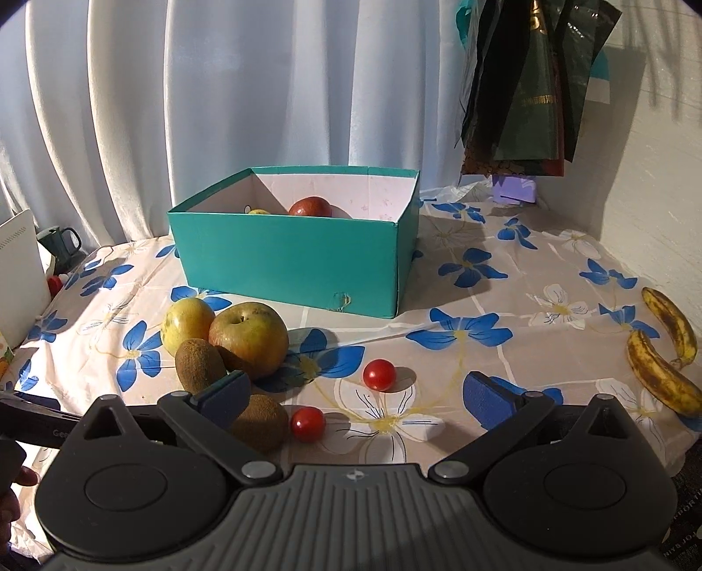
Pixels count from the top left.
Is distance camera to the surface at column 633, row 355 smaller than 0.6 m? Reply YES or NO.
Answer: YES
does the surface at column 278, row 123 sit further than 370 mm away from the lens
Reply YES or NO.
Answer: YES
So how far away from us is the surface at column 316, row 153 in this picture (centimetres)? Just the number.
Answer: 56.6
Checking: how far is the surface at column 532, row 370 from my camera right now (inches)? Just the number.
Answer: 10.6
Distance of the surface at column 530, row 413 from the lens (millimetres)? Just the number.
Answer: 74
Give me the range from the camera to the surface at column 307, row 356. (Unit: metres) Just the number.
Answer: 0.300
